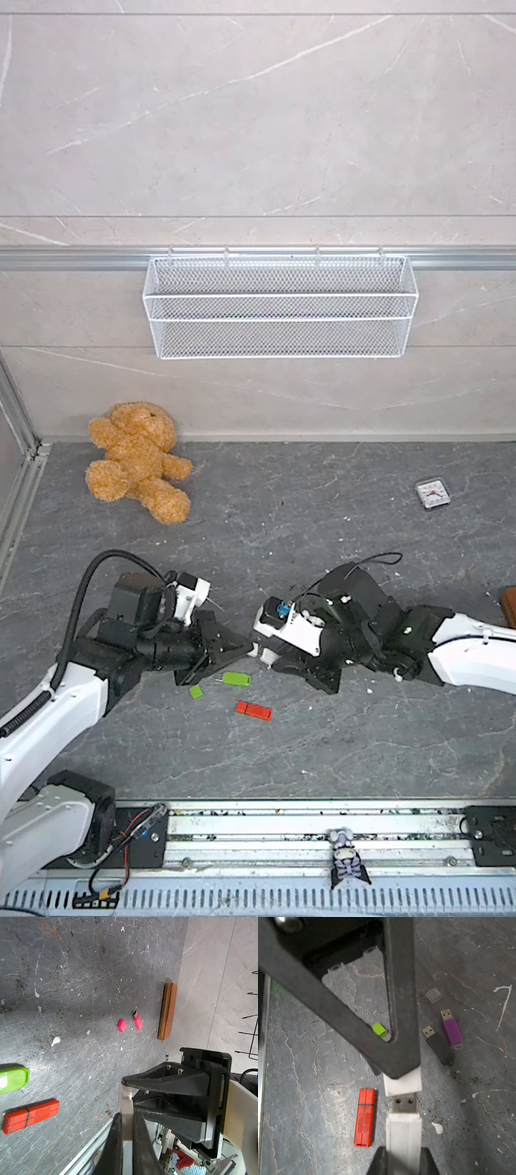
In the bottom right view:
[INFO] lens-to-white usb drive at (403, 1134) distance: 8.5 cm
[INFO] lens-to-white cover at (402, 1084) distance: 8.1 cm
[INFO] lens-to-spot at (394, 1173) distance: 8.5 cm
[INFO] lens-to-spot at (477, 930) distance: 26.8 cm
